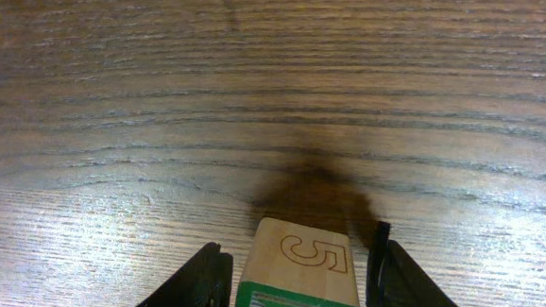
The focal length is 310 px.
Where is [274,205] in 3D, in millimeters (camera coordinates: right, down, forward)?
(1, 17, 101)

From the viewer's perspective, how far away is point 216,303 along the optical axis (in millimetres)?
86

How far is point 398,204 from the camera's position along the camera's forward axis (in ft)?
0.312

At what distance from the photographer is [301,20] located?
0.270 feet

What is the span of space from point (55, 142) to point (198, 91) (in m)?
0.056

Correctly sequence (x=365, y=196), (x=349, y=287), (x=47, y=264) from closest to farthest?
(x=349, y=287), (x=365, y=196), (x=47, y=264)

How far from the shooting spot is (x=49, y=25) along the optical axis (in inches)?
3.67

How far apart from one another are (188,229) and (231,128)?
0.134 ft

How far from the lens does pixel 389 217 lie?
0.097 m

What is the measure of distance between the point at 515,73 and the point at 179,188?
0.343ft

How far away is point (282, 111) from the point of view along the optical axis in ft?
0.298

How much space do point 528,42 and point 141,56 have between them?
10.7 centimetres

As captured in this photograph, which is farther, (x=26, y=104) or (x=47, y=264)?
(x=47, y=264)

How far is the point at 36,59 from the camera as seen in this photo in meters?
0.097

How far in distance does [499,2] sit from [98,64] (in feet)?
0.371

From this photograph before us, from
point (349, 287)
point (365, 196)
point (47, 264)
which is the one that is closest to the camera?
point (349, 287)

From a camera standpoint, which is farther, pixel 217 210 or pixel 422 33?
pixel 217 210

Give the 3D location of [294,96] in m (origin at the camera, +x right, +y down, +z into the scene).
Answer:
(0.006, -0.017, 0.089)

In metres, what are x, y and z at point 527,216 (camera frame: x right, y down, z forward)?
(0.077, 0.019, 0.090)

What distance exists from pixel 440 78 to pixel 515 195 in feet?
0.140

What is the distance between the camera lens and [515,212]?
9.0 cm

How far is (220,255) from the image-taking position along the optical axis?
91mm

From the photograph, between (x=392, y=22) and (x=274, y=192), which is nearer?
(x=392, y=22)
